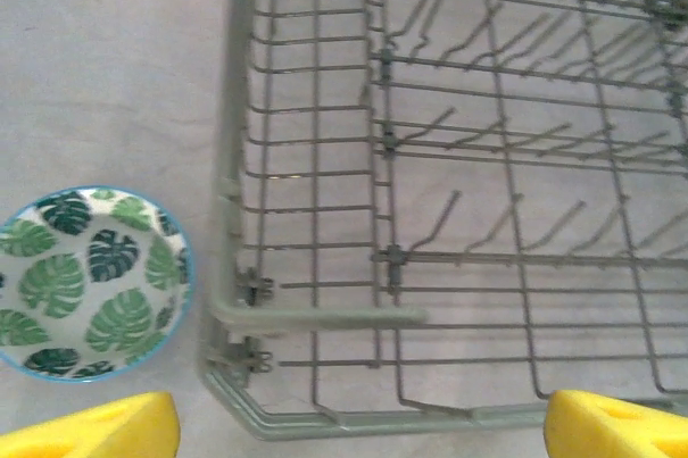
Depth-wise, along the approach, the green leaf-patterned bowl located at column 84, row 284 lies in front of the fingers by 199mm.
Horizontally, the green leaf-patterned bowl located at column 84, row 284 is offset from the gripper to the left.
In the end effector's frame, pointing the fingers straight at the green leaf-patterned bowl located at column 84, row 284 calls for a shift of 191mm to the left and 88mm down.
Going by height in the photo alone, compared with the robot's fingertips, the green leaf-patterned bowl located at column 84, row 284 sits higher.
